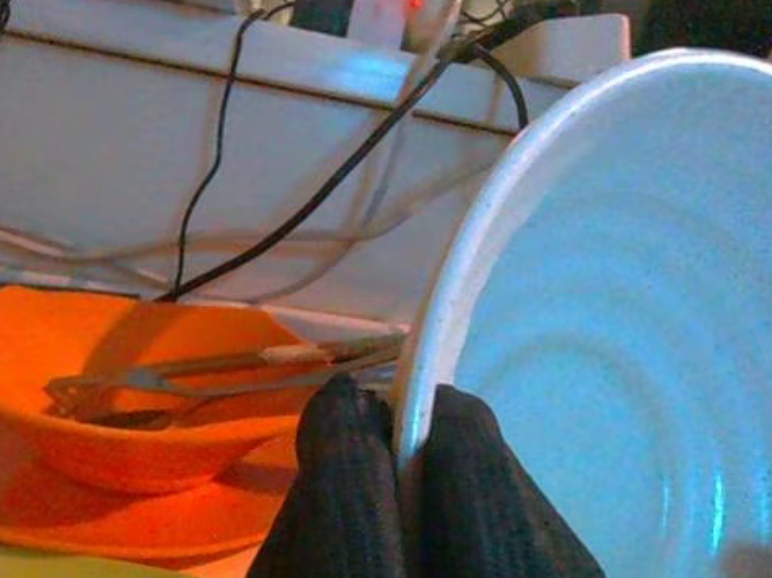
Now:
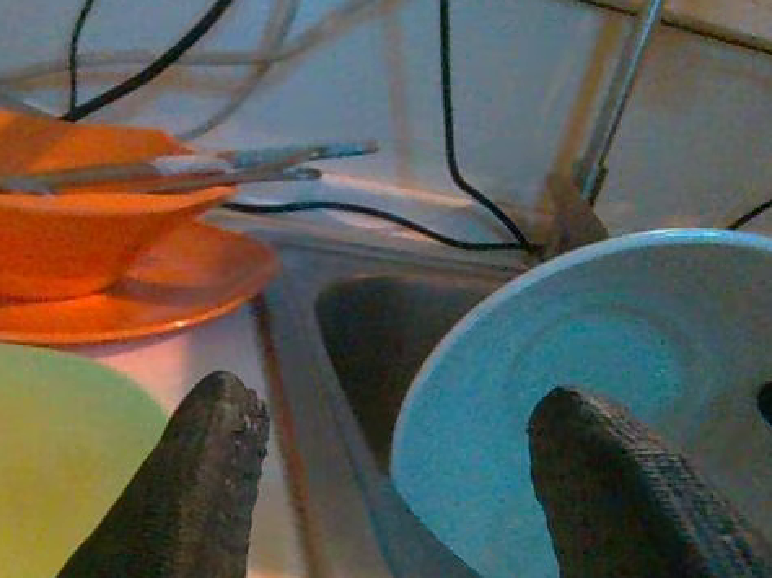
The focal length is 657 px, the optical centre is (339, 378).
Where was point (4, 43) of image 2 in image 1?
[124, 223]
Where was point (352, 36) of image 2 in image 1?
[436, 210]
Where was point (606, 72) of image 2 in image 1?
hidden
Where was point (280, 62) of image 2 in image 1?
[369, 233]
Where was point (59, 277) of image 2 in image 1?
[177, 477]
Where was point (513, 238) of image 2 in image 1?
hidden
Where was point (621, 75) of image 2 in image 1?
hidden
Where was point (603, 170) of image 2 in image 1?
hidden
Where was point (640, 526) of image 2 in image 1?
on the gripper
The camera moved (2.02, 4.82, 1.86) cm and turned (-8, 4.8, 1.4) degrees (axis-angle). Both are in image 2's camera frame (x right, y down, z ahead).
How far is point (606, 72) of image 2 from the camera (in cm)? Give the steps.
In image 1: hidden, so can't triangulate
Depth by eye ≈ 52.6 cm
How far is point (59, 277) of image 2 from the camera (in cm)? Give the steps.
In image 1: (177, 477)
Lens distortion: small
Without the rotation = (177, 477) rotated by (8, -4.8, -1.4) degrees = (121, 390)
Shift in y = 390 - 277 = 113 px
Pixels from centre = 390 - 378 = 12 px
Depth = (focal length × move down - pixels from centre × move ahead) / shift = (657 × 4.82 - 12 × 1.86) / 113 = (3166.74 - 22.32) / 113 = 3144.42 / 113 = 27.8 cm
